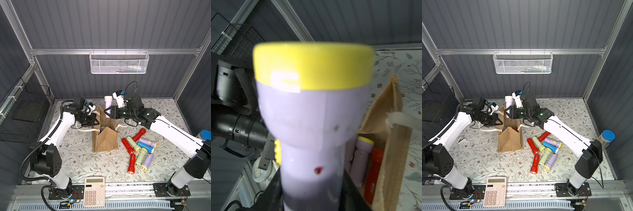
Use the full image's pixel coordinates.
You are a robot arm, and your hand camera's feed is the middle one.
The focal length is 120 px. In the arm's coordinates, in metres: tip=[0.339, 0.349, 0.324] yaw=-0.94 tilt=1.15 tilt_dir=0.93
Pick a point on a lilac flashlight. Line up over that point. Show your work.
Lilac flashlight: at (361, 160)
Spot straight below the gripper: (377, 184)
Gap right in the picture ≈ -0.023 m
Gap up in the picture ≈ 0.052 m
Picture right, in the arm's axes = (cos(yaw), sin(yaw)) = (cos(-0.94), sin(-0.94)) = (0.590, -0.808)
Picture up, in the arm's axes = (-sin(yaw), cos(yaw)) = (0.808, 0.590)
Move = gap right × picture right + gap up × picture up = -0.023 × (0.590, -0.808) + 0.052 × (0.808, 0.590) = (0.028, 0.049) m
Goal = tip + move = (0.339, 0.349) + (0.028, 0.049) = (0.367, 0.398) m
Length of the move = √(0.028² + 0.049²) = 0.056 m
Lined up already (within 0.02 m)? 0.056 ≥ 0.02, so no
